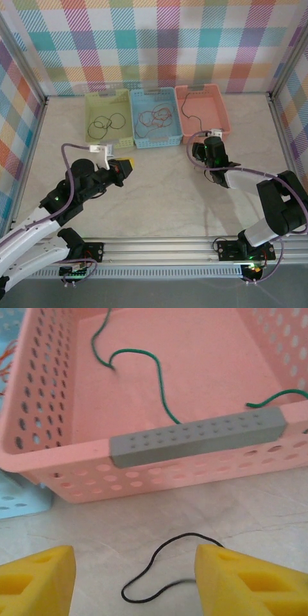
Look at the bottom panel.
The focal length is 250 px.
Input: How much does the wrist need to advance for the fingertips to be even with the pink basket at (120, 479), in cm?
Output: 7.6
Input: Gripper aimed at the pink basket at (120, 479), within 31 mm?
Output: yes
